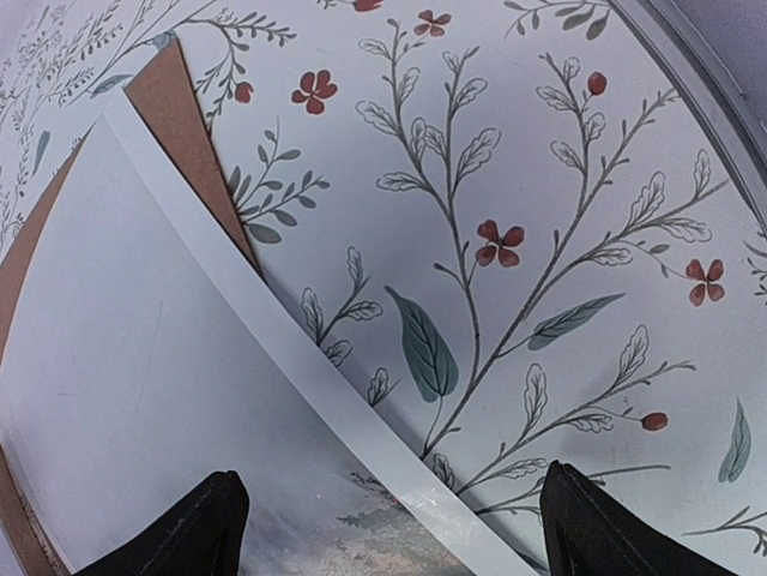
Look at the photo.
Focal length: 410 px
### Tell me how far the end effector's fingertips are from the strip at pixel (348, 414). Give it in mm. Tell me briefly.
My estimate: 33 mm.

